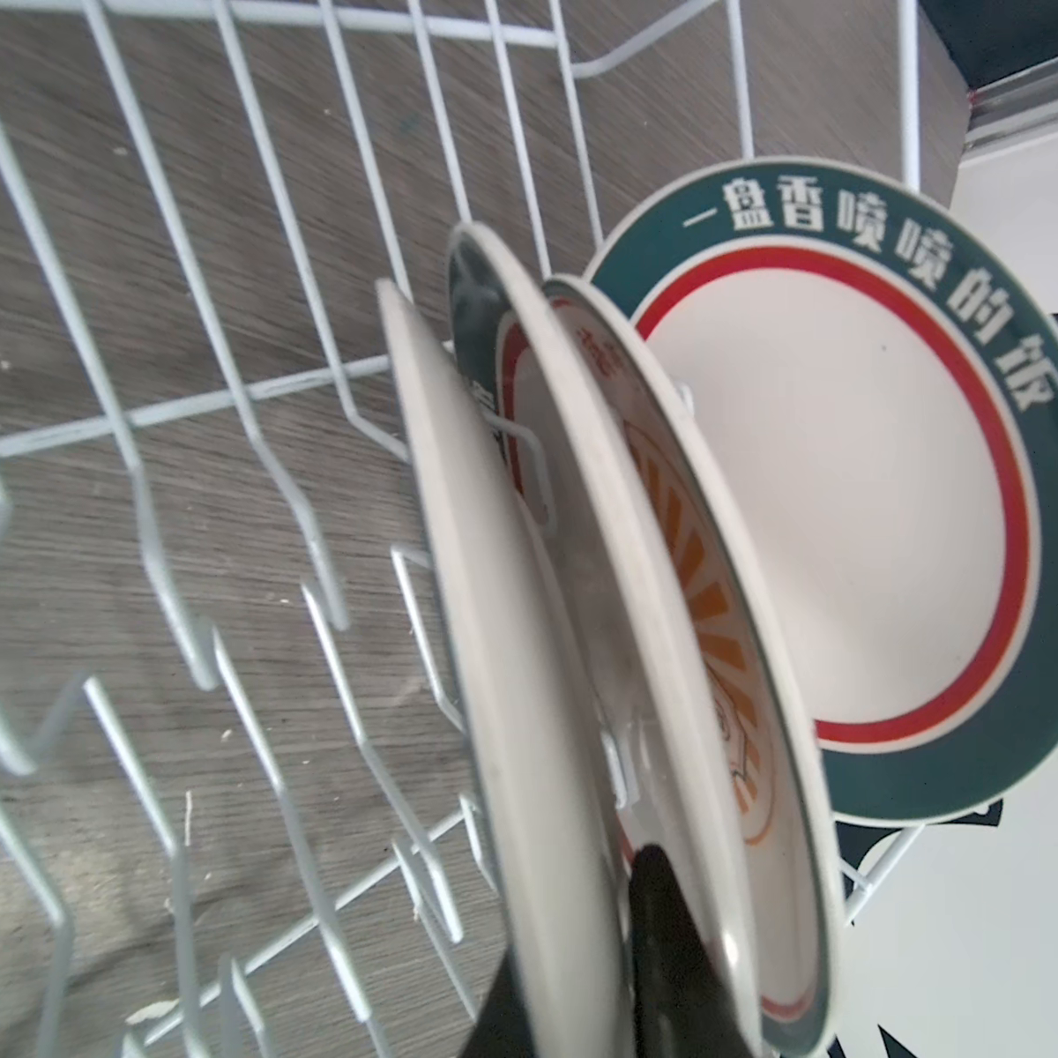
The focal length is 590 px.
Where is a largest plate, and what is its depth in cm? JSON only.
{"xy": [876, 368], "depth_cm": 13.9}
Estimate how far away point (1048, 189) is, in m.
0.42
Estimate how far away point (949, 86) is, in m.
0.39
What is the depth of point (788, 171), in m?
0.13
